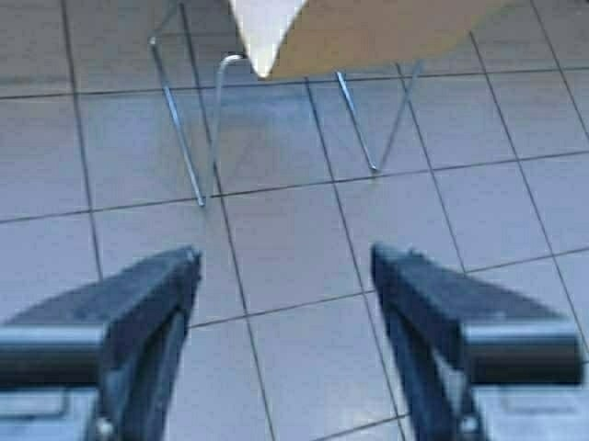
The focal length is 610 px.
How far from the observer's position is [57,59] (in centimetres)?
136.7

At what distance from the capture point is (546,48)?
1.861 meters

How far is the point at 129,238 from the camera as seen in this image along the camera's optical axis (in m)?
1.309

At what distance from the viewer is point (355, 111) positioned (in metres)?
1.571

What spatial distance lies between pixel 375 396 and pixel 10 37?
44.89 inches

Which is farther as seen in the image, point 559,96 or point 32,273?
point 559,96

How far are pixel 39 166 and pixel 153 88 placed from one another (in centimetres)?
31.4

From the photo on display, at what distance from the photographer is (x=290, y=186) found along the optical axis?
145.8 cm

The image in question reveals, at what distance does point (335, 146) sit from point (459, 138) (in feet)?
1.223

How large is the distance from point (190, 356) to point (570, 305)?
3.318 ft

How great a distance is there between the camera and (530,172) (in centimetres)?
171.3

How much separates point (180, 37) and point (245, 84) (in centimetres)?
19.0

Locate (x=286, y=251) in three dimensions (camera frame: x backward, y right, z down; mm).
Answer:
(-1409, -24, 32)

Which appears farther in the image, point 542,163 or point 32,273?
point 542,163

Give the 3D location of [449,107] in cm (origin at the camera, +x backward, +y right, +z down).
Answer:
(-167.7, 41.9, -36.0)

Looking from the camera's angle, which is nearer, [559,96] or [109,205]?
[109,205]

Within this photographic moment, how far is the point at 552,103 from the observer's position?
5.933ft

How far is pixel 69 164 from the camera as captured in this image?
4.305 ft

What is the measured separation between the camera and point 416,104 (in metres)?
1.656

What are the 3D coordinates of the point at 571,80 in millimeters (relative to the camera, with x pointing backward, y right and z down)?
(-1853, 831, -478)

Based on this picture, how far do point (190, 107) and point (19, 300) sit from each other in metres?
0.573
